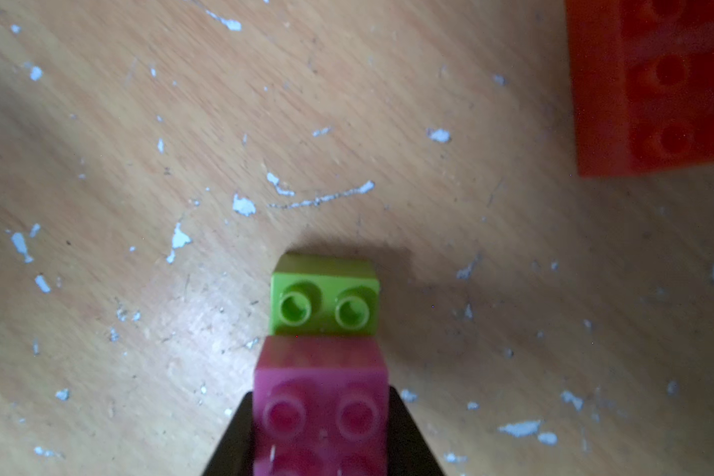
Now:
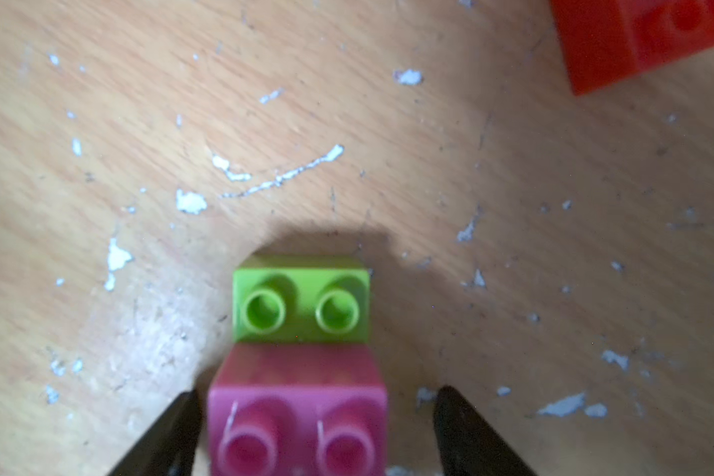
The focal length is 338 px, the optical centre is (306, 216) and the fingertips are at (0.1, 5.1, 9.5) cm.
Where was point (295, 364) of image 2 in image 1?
[318, 350]
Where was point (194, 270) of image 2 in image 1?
[237, 260]
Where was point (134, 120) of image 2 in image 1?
[208, 132]
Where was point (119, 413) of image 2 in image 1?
[163, 359]
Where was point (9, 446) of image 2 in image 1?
[76, 366]
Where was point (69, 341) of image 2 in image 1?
[133, 296]
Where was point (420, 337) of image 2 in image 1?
[411, 348]
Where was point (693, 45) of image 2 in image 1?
[676, 164]
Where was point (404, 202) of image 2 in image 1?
[416, 237]
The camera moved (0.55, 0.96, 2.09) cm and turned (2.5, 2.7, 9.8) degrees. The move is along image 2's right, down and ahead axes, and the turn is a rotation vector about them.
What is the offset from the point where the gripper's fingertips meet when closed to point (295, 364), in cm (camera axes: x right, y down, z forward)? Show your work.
In image 1: (318, 350)
Lens distortion: small, but non-square pixels can throw off triangulation
Estimated depth ~ 7.5 cm
Right of the camera ~ -0.3 cm
Down from the camera ~ 3.1 cm
Offset = (right, down, depth) - fingertips = (-0.3, 3.1, 7.5) - (0.1, 5.1, 9.5) = (-0.4, -2.0, -2.0) cm
Between the fingers? no
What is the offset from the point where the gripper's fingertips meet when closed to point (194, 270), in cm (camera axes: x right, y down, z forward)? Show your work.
In image 1: (237, 260)
Lens distortion: small
Without the rotation = (237, 260) rotated by (-2.5, -2.7, -9.8) degrees = (230, 288)
Parallax in x = 230 - 194 = 36 px
Pixels from centre = 230 - 306 = -76 px
Depth = (focal length * move right - pixels from centre * move ahead) / parallax = (338 * 0.55 - (-76) * 2.09) / 36 = (185.9 - (-158.84)) / 36 = 344.74 / 36 = 9.6 cm
Right of the camera = (x - centre x) * depth / focal length = (194 - 306) * 9.6 / 338 = -3.2 cm
Down from the camera = (y - centre y) * depth / focal length = (270 - 216) * 9.6 / 338 = 1.5 cm
Offset = (right, down, depth) - fingertips = (-3.2, 1.5, 9.6) - (0.1, 5.1, 9.5) = (-3.3, -3.6, 0.1) cm
Between the fingers? no
